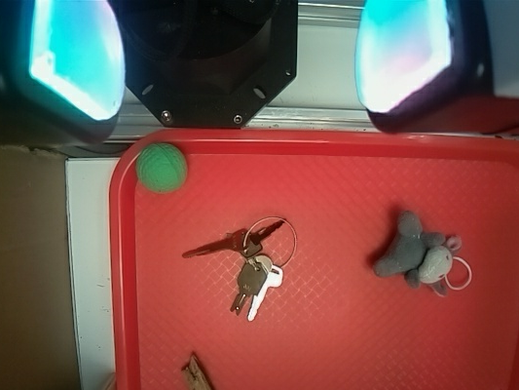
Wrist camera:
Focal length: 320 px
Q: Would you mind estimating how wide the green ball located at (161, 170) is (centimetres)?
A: 4.2 centimeters
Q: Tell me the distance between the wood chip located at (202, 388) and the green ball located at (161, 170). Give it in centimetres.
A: 20.8 centimeters
